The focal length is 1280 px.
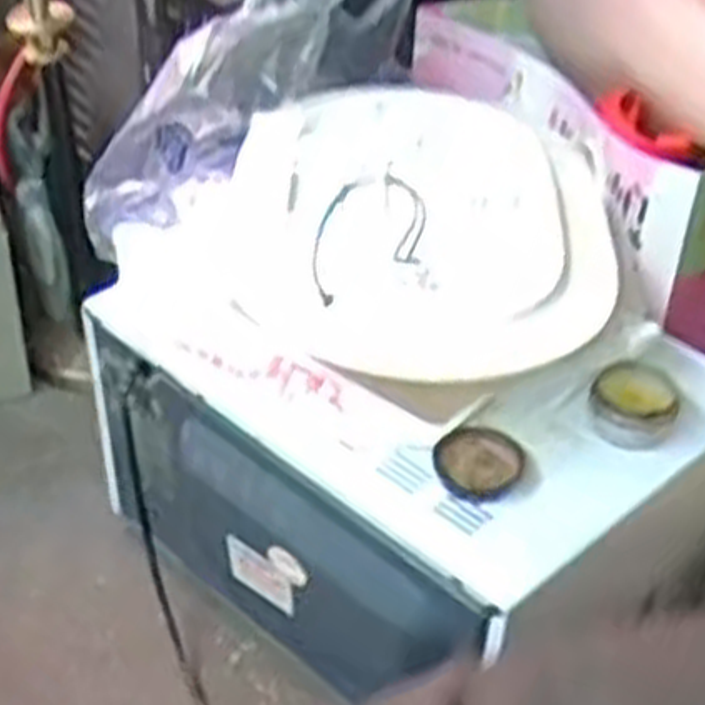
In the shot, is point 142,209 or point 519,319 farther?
point 142,209

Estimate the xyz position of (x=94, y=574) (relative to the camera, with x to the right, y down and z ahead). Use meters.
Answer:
(-0.232, 0.199, 1.139)

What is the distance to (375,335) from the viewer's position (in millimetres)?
894

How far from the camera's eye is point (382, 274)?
2.840 feet

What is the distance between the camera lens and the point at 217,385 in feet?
3.155

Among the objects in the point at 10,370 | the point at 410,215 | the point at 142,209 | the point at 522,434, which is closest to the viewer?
the point at 410,215

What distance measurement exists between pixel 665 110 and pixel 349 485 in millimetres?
418

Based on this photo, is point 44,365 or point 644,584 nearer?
point 644,584

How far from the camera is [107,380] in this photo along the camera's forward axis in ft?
3.487

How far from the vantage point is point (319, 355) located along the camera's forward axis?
918mm

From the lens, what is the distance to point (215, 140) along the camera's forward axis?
1108 millimetres

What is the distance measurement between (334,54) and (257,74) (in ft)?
0.345

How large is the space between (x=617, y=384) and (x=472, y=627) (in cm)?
22.1

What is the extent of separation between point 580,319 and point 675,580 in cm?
27.4

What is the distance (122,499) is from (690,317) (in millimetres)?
545

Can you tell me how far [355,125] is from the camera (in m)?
1.082

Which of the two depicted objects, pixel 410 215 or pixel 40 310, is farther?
pixel 40 310

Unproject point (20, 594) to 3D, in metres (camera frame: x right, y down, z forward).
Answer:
(-0.300, 0.218, 1.143)

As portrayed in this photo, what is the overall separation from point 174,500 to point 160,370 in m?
0.122

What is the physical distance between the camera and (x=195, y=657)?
1.112 metres

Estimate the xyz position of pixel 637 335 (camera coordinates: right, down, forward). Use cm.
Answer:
(20.3, -1.1, 92.0)

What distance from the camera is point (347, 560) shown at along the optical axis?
2.938 feet

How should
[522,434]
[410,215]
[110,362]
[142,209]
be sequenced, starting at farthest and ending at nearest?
1. [142,209]
2. [110,362]
3. [522,434]
4. [410,215]
